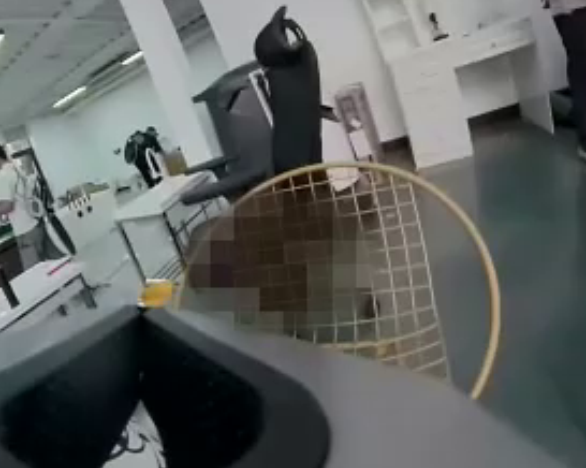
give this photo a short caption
tilted view of a bright office workspace
I'd like the distance from the camera to the point at x=290, y=86.
Around 1.04 m
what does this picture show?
it's a tilted indoor view of a room with white furniture, a dark high-backed chair, a round gold-rimmed grid with a blurred patch over it, and dark gripper parts up close.
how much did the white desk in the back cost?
i can't tell the desk's price from a photo.
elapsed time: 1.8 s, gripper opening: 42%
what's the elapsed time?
1.8 s
What is the direct line distance between the spot at pixel x=104, y=288 and the point at x=290, y=86?
Around 2.52 m
